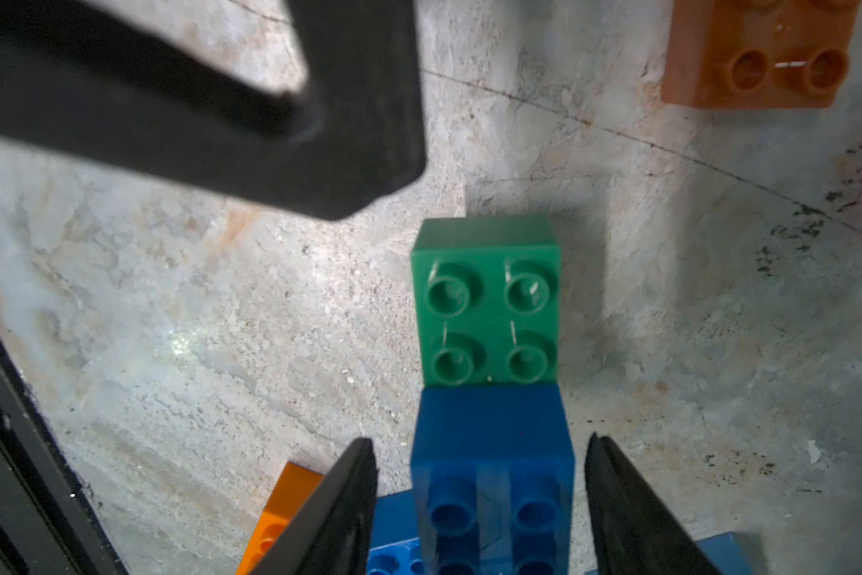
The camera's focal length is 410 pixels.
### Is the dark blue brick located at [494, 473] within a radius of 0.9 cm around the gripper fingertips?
No.

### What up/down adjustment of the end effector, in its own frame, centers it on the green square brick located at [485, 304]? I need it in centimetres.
3.6 up

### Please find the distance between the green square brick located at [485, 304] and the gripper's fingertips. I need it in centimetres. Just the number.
3.7

